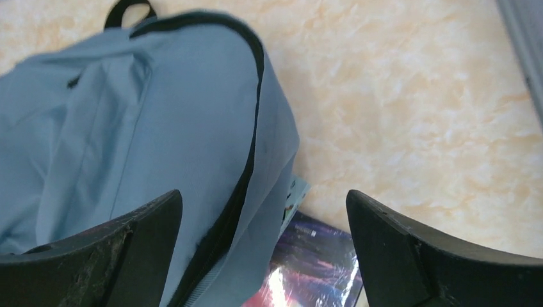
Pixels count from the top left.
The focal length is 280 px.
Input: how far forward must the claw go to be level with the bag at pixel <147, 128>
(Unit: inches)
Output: Approximately 4.1 inches.
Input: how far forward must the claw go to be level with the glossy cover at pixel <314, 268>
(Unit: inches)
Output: Approximately 0.7 inches.
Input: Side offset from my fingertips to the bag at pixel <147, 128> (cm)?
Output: About 11.1 centimeters left, I think.
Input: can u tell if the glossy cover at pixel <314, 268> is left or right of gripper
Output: Right.
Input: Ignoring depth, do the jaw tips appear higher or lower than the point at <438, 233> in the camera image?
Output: The jaw tips are higher in the camera image.
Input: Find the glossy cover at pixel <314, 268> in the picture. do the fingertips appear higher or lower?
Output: In the picture, the fingertips appear higher than the glossy cover at pixel <314, 268>.
